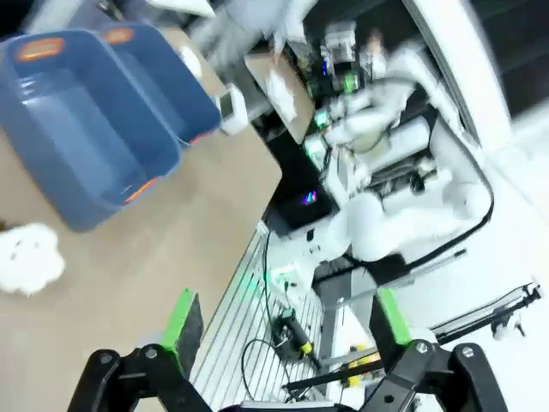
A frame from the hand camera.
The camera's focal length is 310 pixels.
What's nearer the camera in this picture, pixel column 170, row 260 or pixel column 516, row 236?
Pixel column 170, row 260

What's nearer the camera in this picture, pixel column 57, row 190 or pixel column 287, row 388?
Pixel column 57, row 190

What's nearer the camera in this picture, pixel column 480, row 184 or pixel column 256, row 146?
Pixel column 480, row 184

